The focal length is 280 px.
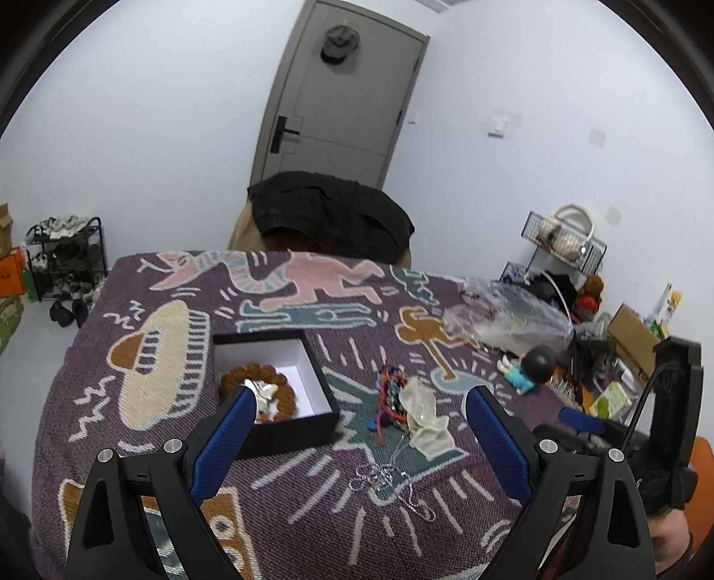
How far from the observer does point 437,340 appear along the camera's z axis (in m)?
0.465

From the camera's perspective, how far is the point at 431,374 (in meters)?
0.385

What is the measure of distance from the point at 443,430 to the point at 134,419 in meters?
0.347

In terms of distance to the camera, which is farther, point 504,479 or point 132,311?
point 132,311

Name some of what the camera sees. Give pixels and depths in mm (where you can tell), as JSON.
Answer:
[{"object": "cream pouch", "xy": [425, 417], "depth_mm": 289}, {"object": "brown bead bracelet", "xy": [267, 372]}, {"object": "silver chain", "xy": [383, 475]}, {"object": "black garment", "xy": [330, 219], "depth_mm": 721}]

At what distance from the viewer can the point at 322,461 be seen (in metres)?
0.233

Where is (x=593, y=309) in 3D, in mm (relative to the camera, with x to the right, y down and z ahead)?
(700, -2, 600)

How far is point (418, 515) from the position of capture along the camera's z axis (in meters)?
0.203

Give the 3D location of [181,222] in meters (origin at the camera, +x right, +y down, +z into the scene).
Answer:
(-1.093, -0.542, 1.372)

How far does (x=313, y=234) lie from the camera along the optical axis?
0.695m

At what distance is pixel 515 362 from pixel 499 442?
462mm

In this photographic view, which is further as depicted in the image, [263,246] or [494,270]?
[494,270]

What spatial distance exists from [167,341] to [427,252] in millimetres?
1314

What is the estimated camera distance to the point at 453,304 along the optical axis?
611 mm

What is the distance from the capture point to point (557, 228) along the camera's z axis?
68.4 centimetres

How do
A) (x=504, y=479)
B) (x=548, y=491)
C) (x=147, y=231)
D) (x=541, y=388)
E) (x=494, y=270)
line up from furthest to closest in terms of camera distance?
(x=147, y=231) → (x=494, y=270) → (x=541, y=388) → (x=504, y=479) → (x=548, y=491)

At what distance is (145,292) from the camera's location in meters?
0.347

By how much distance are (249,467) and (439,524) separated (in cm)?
18.7
